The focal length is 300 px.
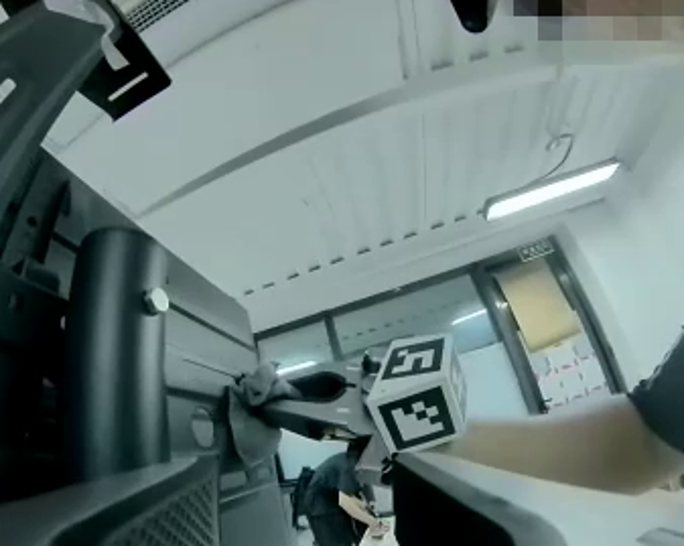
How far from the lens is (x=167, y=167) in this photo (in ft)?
4.158

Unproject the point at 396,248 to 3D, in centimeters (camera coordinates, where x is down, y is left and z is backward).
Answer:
(-24.1, -53.5, -301.9)

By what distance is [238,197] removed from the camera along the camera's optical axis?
198.9 centimetres

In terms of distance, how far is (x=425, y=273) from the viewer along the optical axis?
10.380ft

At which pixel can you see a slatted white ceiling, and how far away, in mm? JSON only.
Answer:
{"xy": [360, 179], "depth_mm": 2163}

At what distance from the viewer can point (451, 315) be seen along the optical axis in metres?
3.114

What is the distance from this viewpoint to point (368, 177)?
2164mm

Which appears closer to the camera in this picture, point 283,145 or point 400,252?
point 283,145

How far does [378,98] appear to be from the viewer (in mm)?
1512

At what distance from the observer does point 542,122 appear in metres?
2.008

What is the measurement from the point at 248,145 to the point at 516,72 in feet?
4.722

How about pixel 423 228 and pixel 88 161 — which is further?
pixel 423 228

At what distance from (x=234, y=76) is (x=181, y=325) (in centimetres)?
108.3

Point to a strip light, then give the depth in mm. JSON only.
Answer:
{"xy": [553, 189], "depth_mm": 1978}

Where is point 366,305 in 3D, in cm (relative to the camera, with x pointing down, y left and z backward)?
(35.5, -27.1, -337.6)

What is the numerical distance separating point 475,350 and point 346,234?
5.544 ft

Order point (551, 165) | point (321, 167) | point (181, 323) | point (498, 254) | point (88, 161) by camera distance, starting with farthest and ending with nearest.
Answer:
point (498, 254), point (551, 165), point (321, 167), point (88, 161), point (181, 323)

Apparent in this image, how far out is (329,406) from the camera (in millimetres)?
265

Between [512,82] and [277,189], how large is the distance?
154.3 centimetres
